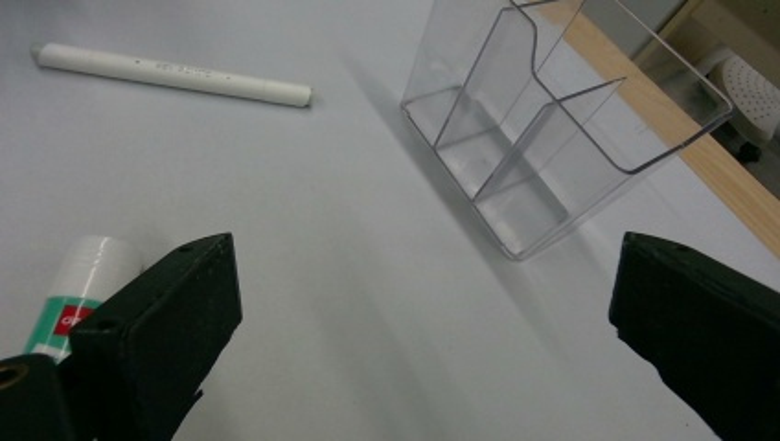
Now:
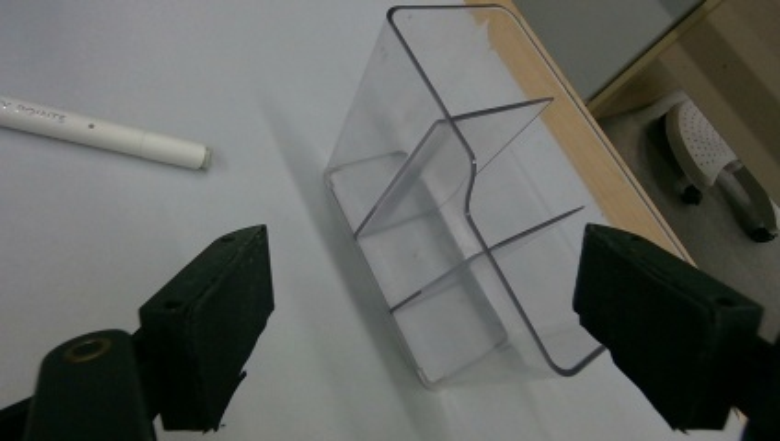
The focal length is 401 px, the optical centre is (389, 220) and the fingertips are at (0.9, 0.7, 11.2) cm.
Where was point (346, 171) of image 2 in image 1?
[418, 103]
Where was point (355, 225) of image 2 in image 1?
[432, 140]
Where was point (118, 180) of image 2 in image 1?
[248, 119]
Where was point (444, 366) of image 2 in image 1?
[522, 242]
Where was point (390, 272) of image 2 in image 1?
[467, 174]
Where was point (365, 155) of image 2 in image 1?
[430, 90]
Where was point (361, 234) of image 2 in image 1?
[438, 146]
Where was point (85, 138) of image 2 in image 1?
[223, 89]
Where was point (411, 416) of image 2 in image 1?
[501, 282]
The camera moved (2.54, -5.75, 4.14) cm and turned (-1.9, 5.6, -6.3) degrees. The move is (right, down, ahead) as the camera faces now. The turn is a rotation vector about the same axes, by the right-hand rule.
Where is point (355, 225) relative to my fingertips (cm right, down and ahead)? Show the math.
Match in image 1: (432, 140)
Lens distortion: small
Corrected for the turn = (432, 140) rotated by (1.9, -5.6, 6.3) degrees = (402, 130)
Parallax in y = 130 - 225 = -95 px
Pixels from centre = 130 - 220 = -90 px
Depth = (focal length * move down - pixels from centre * move ahead) / parallax = (401 * (-5.75) - (-90) * 4.14) / (-95) = (-2305.75 - (-372.6)) / (-95) = -1933.15 / (-95) = 20.3 cm
Right of the camera = (x - centre x) * depth / focal length = (355 - 389) * 20.3 / 401 = -1.7 cm
Down from the camera = (y - centre y) * depth / focal length = (225 - 220) * 20.3 / 401 = 0.3 cm
Offset = (right, down, depth) - fingertips = (-1.7, 0.3, 20.3) - (0.9, 0.7, 11.2) = (-2.6, -0.4, 9.1) cm
Between the fingers? no
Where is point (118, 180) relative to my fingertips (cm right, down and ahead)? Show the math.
Match in image 1: (248, 119)
Lens distortion: small
Corrected for the turn = (248, 119) rotated by (1.9, -5.6, 6.3) degrees = (214, 83)
Parallax in y = 83 - 180 = -97 px
Pixels from centre = 83 - 220 = -137 px
Depth = (focal length * move down - pixels from centre * move ahead) / parallax = (401 * (-5.75) - (-137) * 4.14) / (-97) = (-2305.75 - (-567.18)) / (-97) = -1738.57 / (-97) = 17.9 cm
Right of the camera = (x - centre x) * depth / focal length = (118 - 389) * 17.9 / 401 = -12.1 cm
Down from the camera = (y - centre y) * depth / focal length = (180 - 220) * 17.9 / 401 = -1.8 cm
Offset = (right, down, depth) - fingertips = (-12.1, -1.8, 17.9) - (0.9, 0.7, 11.2) = (-13.0, -2.5, 6.7) cm
Between the fingers? no
